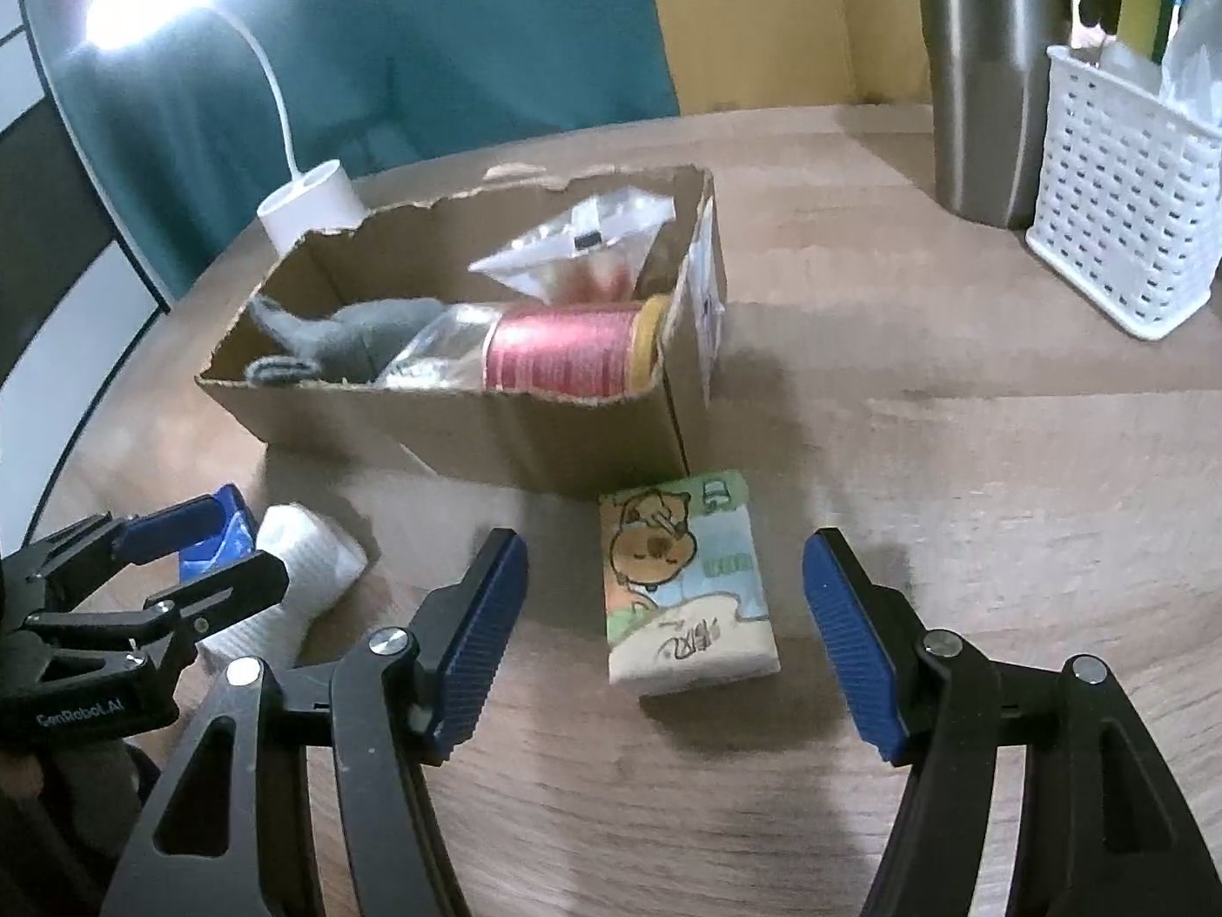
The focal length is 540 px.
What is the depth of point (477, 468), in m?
0.196
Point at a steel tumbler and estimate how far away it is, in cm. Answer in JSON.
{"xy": [986, 78], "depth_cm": 20.2}
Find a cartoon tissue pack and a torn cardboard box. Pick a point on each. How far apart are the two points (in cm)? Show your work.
Cartoon tissue pack: at (686, 583), depth: about 14.4 cm
Torn cardboard box: at (533, 427), depth: about 15.7 cm
Gap in the image plane: about 6.3 cm
Depth gap = 15.7 - 14.4 = 1.3 cm
Straight-line distance = sqrt(gap in the image plane^2 + depth gap^2) = sqrt(6.3^2 + 1.3^2) = 6.4 cm
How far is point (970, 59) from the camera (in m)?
0.202
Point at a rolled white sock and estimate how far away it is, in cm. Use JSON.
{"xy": [298, 583], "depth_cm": 16.5}
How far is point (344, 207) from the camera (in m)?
0.386
